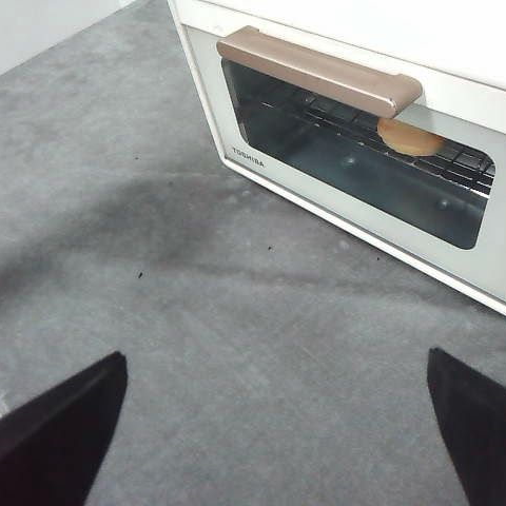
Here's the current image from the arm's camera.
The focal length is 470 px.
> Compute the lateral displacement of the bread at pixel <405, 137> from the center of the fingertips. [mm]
right: 89 mm
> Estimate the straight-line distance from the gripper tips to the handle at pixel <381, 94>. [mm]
178 mm
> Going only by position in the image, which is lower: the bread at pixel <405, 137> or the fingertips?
the fingertips
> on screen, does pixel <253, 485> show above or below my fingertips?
below
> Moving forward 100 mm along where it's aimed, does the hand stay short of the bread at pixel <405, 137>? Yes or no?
yes
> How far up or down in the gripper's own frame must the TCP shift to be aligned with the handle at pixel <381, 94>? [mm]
up: 59 mm
